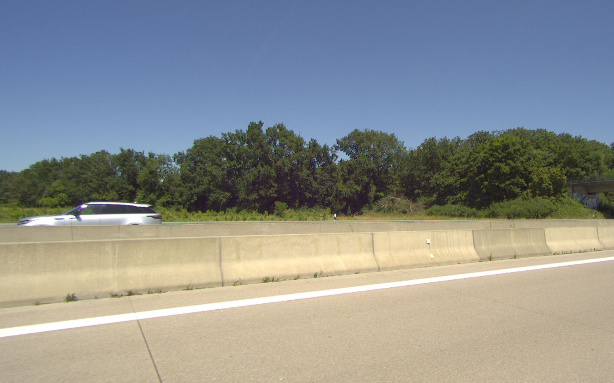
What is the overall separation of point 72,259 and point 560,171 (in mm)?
88968

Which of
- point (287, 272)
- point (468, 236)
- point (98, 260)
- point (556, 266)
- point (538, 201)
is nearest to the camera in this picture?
point (98, 260)

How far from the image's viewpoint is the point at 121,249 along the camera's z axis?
592cm

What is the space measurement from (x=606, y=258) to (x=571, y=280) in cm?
412

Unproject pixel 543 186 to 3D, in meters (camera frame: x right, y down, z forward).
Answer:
(40.16, -0.78, 63.54)

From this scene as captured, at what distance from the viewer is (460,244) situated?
32.6ft

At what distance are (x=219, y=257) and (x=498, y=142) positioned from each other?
243ft

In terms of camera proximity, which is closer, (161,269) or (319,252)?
(161,269)

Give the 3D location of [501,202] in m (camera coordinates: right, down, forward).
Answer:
(34.59, 1.89, 66.22)

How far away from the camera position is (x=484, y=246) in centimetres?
1034

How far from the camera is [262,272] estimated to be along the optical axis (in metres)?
6.90

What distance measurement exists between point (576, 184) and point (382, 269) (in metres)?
72.6

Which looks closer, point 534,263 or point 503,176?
point 534,263

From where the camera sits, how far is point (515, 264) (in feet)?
29.8

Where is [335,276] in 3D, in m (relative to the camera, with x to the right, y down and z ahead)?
(0.55, 1.60, 7.27)

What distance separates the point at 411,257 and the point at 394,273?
136 centimetres

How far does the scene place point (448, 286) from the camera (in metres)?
6.49

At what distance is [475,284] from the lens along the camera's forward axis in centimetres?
682

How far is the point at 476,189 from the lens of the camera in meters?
73.9

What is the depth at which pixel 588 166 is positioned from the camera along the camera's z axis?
7649 cm

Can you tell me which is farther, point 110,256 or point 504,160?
point 504,160

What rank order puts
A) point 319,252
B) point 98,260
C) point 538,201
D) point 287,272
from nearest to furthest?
1. point 98,260
2. point 287,272
3. point 319,252
4. point 538,201

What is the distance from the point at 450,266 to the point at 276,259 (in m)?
4.13
